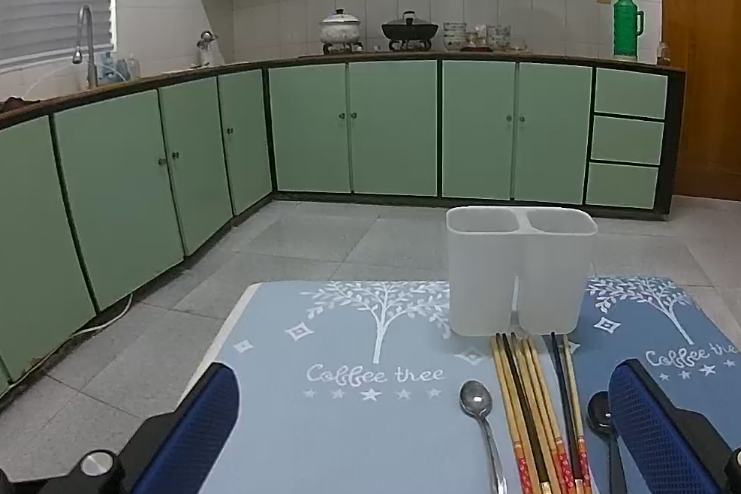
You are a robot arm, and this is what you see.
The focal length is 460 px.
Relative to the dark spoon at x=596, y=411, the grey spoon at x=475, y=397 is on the left in the image.
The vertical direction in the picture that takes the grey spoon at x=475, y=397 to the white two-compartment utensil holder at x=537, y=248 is up.
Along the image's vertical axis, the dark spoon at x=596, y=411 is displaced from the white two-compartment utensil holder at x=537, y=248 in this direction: down.
